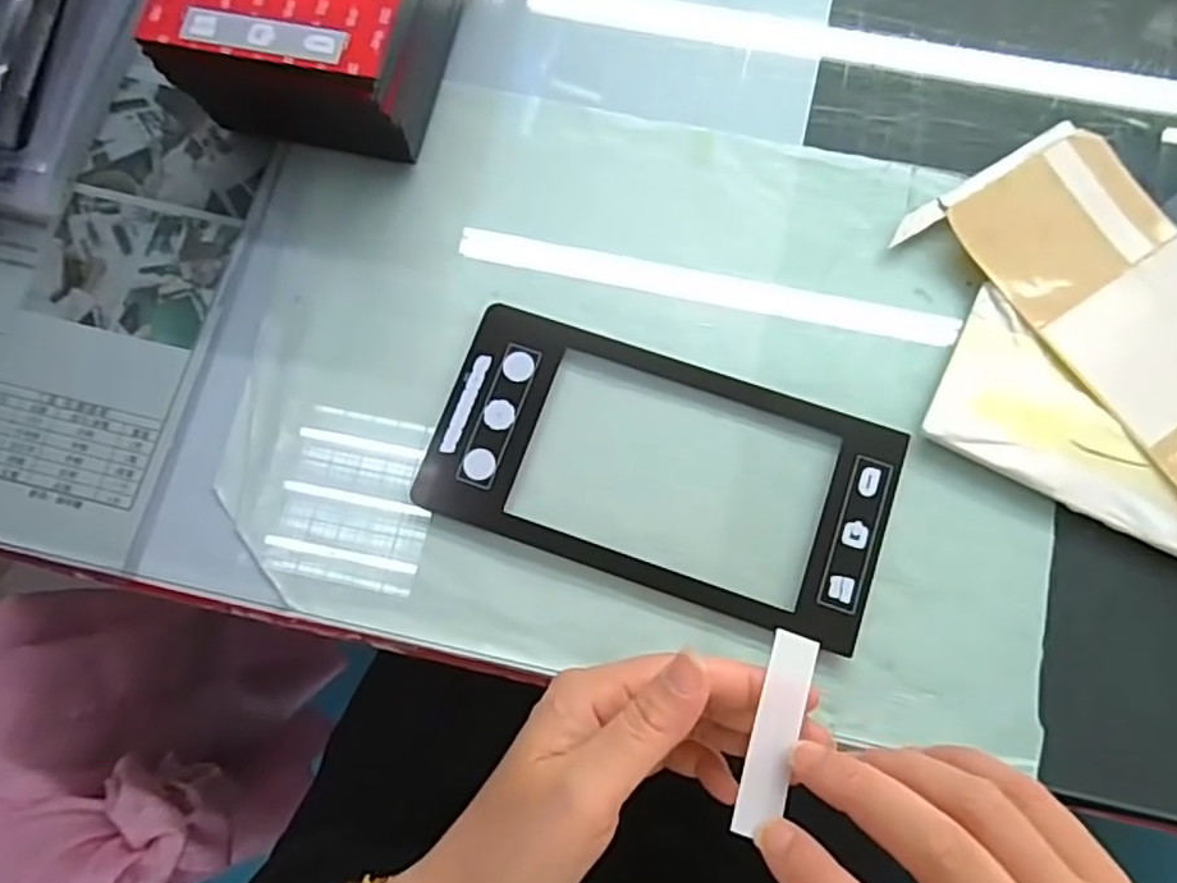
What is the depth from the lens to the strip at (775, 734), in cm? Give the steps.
Edge pixels: (796, 634), (751, 838)
Actual span across the line of sight ≈ 6.9 cm
Apparent span = √((796 - 751)² + (838 - 634)²) = 209 px
Focal length ≈ 760 px
Depth = focal length × actual span / apparent span = 760 × 6.9 / 209 = 25.1 cm
